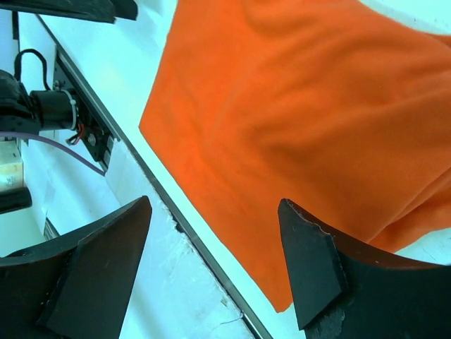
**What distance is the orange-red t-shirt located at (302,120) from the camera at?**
The distance from the camera to the orange-red t-shirt located at (302,120) is 0.18 m.

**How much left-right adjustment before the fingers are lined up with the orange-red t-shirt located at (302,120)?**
The left-right offset of the orange-red t-shirt located at (302,120) with respect to the end effector is 0.06 m right.

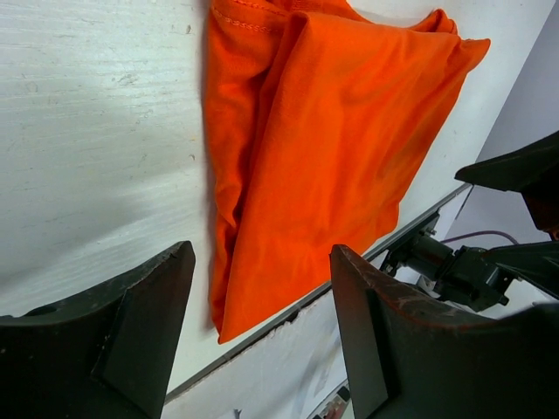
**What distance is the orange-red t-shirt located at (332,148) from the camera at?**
The distance from the camera to the orange-red t-shirt located at (332,148) is 0.22 m.

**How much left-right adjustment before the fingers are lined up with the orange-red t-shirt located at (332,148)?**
The left-right offset of the orange-red t-shirt located at (332,148) with respect to the end effector is 0.04 m right.

